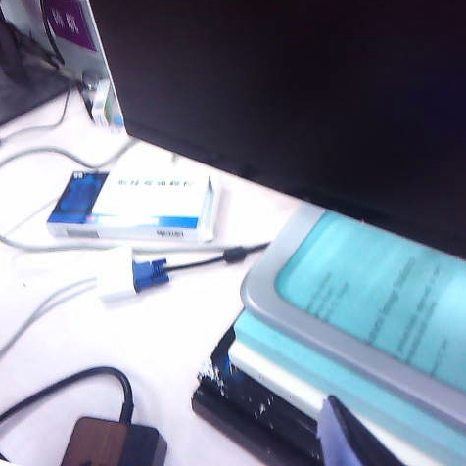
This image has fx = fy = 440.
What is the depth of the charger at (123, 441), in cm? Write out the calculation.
True size ≈ 7.5 cm
Opposite edges: (69, 441), (164, 441)
Size in pixels = 164 − 69 = 95 px
Distance from the camera = focal length × true size ÷ size in pixels = 440 × 7.5 ÷ 95 = 34.7 cm
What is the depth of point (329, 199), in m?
0.27
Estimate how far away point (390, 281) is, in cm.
33.2
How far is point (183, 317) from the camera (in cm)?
45.3
